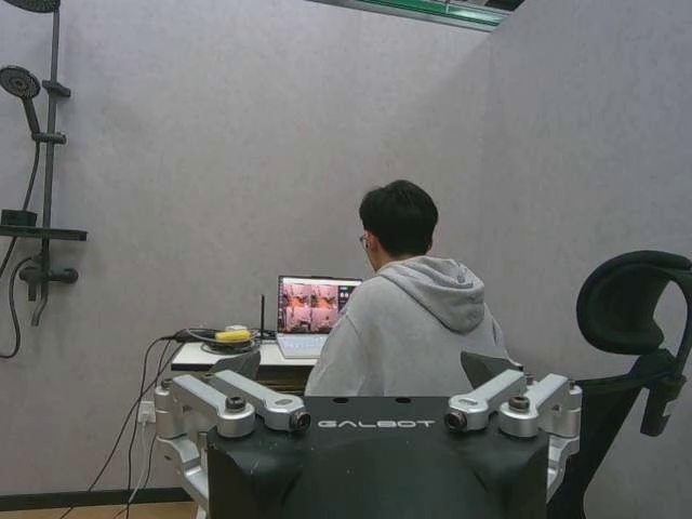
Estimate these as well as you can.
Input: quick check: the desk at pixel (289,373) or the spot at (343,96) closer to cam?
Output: desk at pixel (289,373)
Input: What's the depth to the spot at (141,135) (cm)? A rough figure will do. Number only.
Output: 172
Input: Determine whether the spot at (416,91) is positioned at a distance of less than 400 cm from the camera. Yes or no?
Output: yes
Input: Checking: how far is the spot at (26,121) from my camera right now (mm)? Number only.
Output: 1644
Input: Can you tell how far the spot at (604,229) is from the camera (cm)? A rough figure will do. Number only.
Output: 126
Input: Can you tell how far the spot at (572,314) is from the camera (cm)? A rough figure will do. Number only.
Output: 136
